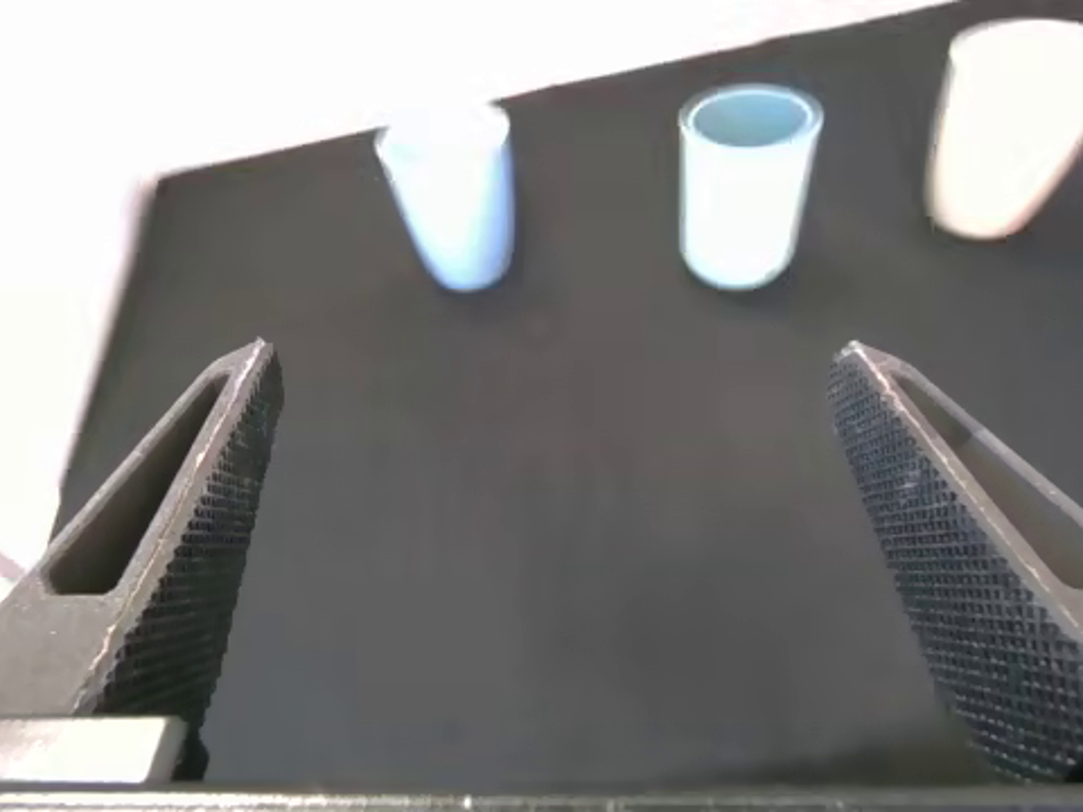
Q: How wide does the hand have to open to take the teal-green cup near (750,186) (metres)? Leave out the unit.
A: 0.070
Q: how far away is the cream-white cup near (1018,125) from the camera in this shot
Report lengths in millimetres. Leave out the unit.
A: 383
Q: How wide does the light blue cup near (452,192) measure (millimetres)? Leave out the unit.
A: 74
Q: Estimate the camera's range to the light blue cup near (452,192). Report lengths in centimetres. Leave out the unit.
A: 43.3
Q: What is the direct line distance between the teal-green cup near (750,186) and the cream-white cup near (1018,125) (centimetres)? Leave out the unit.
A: 14.4
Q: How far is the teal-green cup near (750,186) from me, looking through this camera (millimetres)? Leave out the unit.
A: 392
